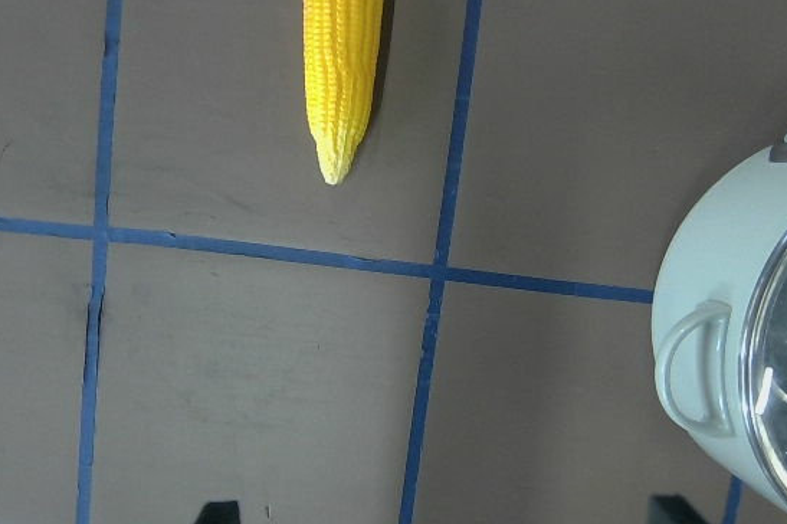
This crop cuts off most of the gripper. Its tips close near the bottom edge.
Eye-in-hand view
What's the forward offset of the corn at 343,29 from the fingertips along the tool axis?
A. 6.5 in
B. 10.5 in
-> B. 10.5 in
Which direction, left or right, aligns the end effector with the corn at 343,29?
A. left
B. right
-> A. left
